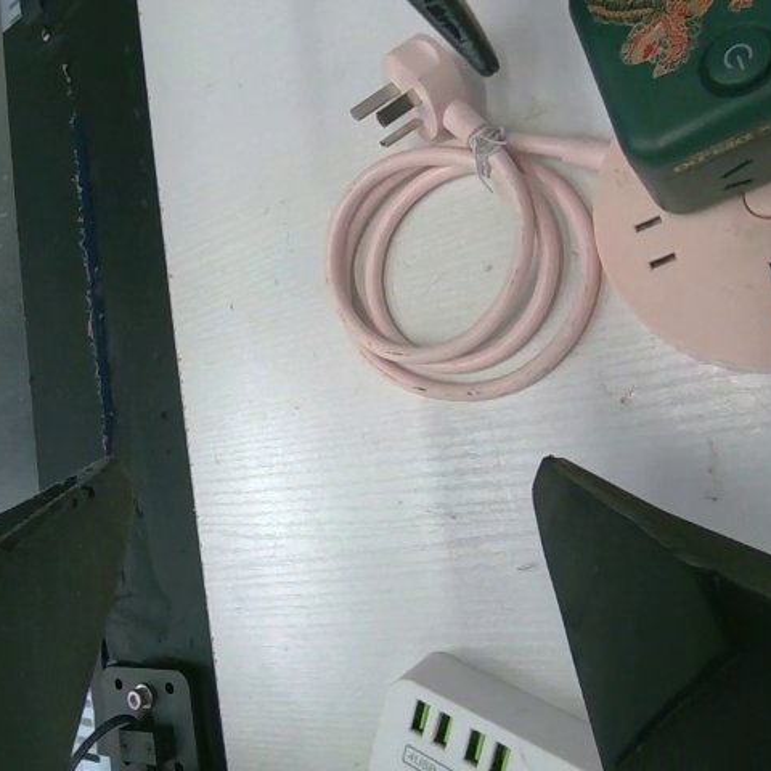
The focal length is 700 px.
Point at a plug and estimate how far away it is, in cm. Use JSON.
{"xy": [421, 92], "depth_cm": 26.1}
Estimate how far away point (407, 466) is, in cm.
28.9
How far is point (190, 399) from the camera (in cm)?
35.6
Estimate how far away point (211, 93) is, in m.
0.355
